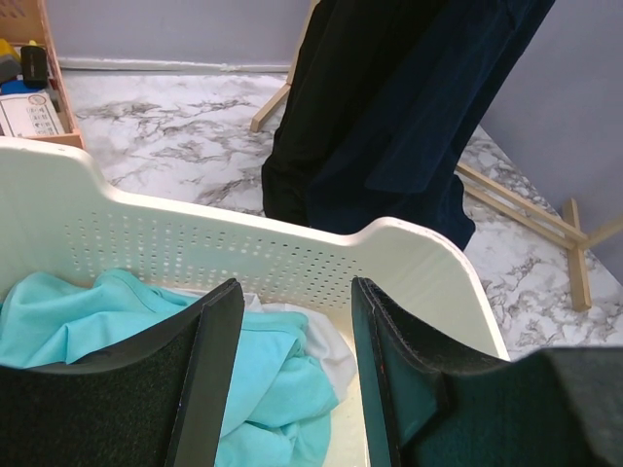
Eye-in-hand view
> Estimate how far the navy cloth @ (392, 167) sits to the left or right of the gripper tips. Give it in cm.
right by 8.8cm
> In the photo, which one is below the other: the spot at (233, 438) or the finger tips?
the spot at (233, 438)
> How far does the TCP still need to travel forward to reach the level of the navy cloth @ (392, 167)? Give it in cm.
21.9cm
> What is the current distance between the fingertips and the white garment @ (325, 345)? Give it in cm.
24.4cm
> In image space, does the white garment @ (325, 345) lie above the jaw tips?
no
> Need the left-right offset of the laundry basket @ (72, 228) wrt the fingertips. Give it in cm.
left by 17.0cm
